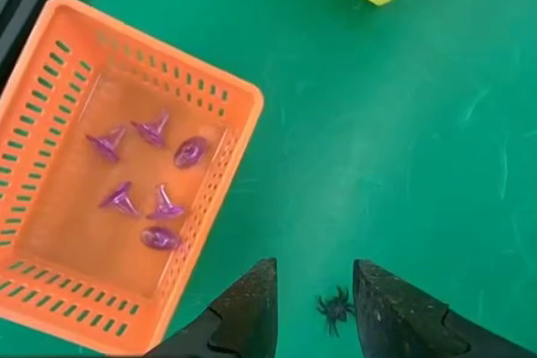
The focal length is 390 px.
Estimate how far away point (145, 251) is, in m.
0.242
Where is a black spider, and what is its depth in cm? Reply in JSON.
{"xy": [335, 307], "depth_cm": 26.7}
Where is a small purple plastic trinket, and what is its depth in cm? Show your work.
Location: (190, 151)
Edges: (176, 166), (204, 139)
Apparent size = sqrt((204 - 176)**2 + (166 - 139)**2) = 39 px
True size ~ 2.4 cm
Distance from the camera = focal length * true size / apparent size = 390 * 2.4 / 39 = 24.0 cm
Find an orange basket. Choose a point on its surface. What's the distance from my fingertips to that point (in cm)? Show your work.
Where the fingertips would meet: at (317, 275), depth ~ 11.0 cm
Orange basket: at (39, 258), depth ~ 23.2 cm
Ahead = object depth - fingertip depth = 23.2 - 11.0 = 12.2 cm
Right of the fingertips ~ -15.5 cm
Down from the fingertips ~ 1.2 cm
Straight-line distance = sqrt(ahead**2 + right**2 + down**2) = sqrt(12.2**2 + (-15.5)**2 + 1.2**2) = 19.8 cm
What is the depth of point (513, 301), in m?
0.290
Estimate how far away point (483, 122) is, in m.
0.283
